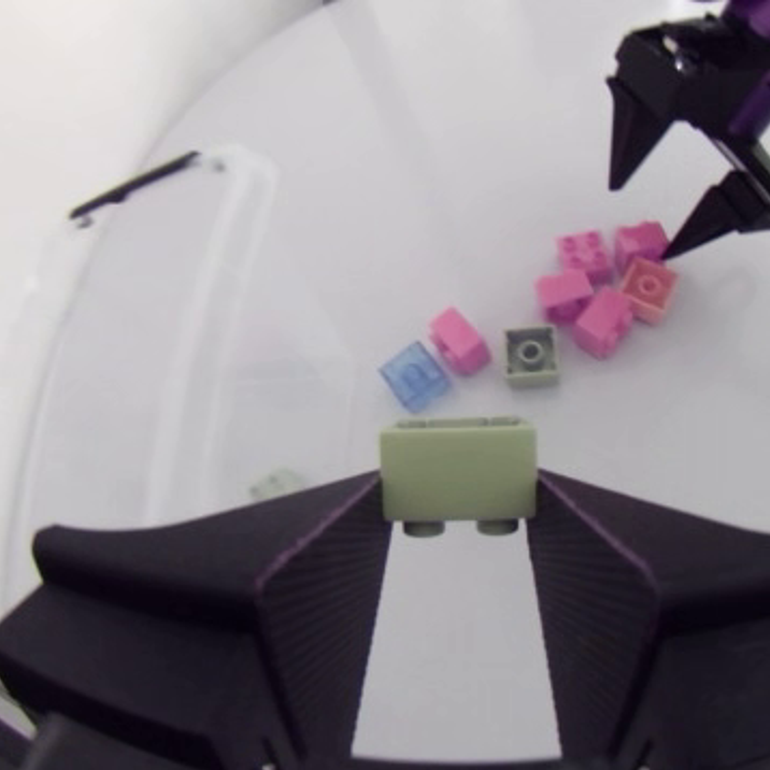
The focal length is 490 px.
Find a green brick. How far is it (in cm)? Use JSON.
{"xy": [457, 461], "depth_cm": 9.4}
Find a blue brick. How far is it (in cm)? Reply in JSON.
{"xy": [414, 373], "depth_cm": 29.6}
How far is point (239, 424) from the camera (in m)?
0.33
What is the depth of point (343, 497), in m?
0.08
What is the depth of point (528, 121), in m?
0.40
